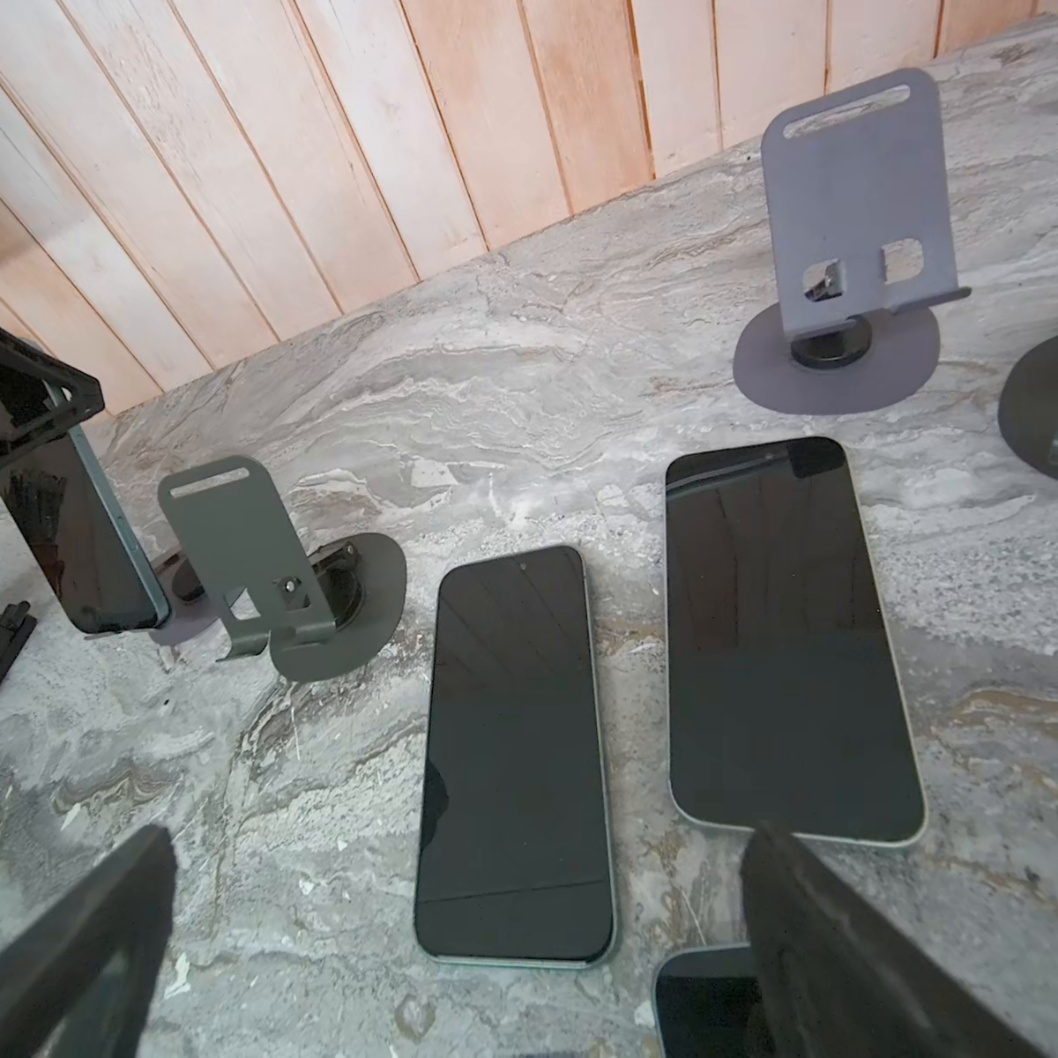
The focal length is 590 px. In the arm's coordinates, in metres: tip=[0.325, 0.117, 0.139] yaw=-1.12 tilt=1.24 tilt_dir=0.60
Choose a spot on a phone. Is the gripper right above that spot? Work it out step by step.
Phone: pixel (83, 551)
Going straight down, the gripper lands at: (624, 969)
Gap right in the image ≈ -0.226 m
Gap up in the image ≈ 0.172 m
Image right, in the arm's axes = (cos(yaw), sin(yaw)) = (cos(-1.12), sin(-1.12)) = (0.436, -0.900)
Image up, in the arm's axes = (-sin(yaw), cos(yaw)) = (0.900, 0.436)
Move = gap right * image right + gap up * image up = -0.226 * (0.436, -0.900) + 0.172 * (0.900, 0.436) = (0.056, 0.278) m
New position = tip + move = (0.325, 0.117) + (0.056, 0.278) = (0.381, 0.395) m
Length of the move = sqrt(0.056^2 + 0.278^2) = 0.284 m
Lined up (within 0.02 m)? 0.284 >= 0.02, so no
